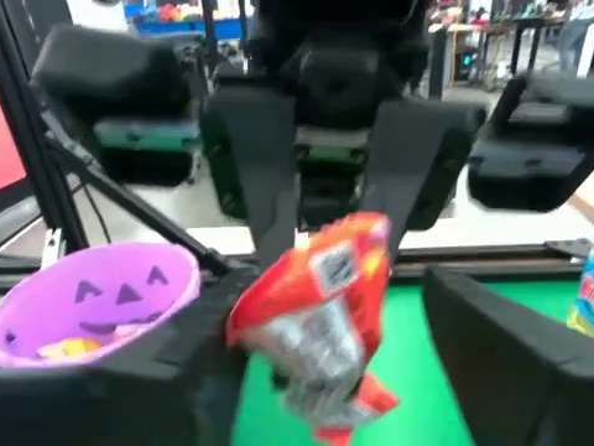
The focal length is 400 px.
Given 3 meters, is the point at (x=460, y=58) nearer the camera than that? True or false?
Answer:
false
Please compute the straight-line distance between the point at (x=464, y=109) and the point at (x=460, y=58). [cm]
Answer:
530.7 centimeters
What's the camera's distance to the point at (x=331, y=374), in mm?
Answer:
80 millimeters
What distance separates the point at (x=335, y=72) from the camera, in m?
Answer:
0.127 meters
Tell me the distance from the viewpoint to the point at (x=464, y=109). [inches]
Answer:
4.5 inches
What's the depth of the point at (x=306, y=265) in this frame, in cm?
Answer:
7.3 centimeters
